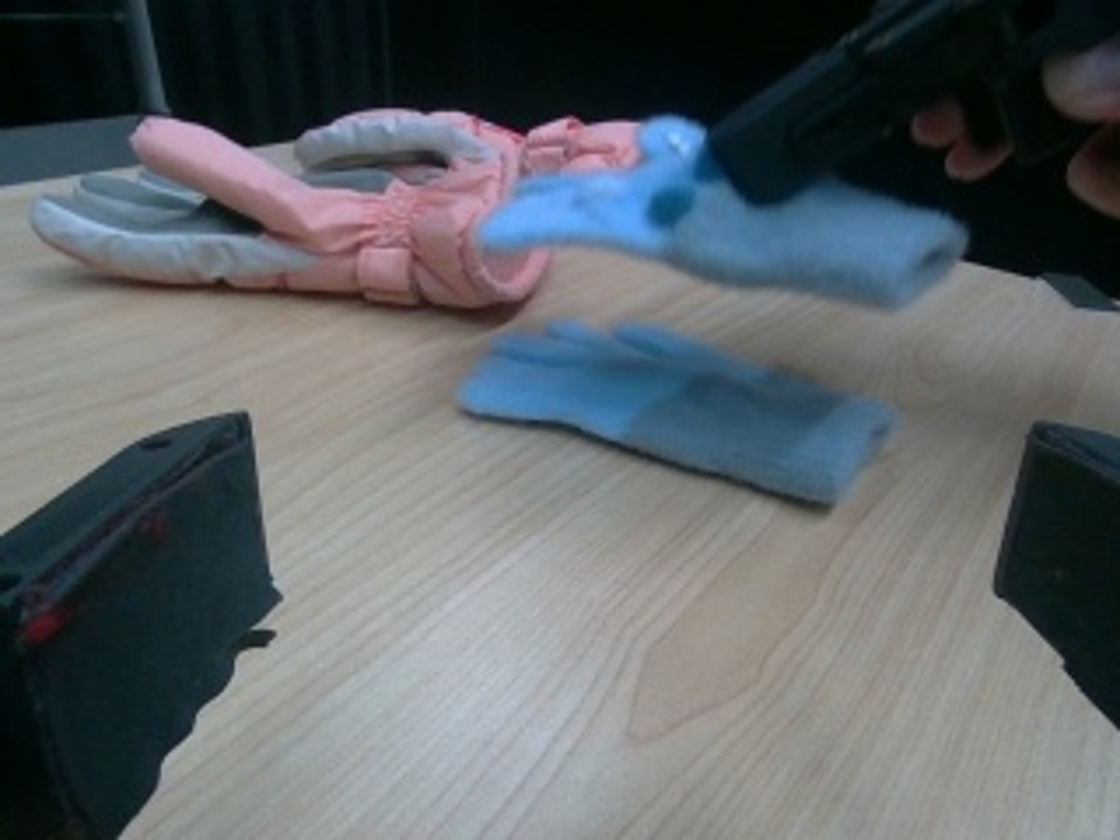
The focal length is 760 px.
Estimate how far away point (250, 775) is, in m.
0.14
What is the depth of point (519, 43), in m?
0.78
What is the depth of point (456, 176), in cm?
31.8
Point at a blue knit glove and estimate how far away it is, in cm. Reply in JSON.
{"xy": [726, 418], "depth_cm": 23.7}
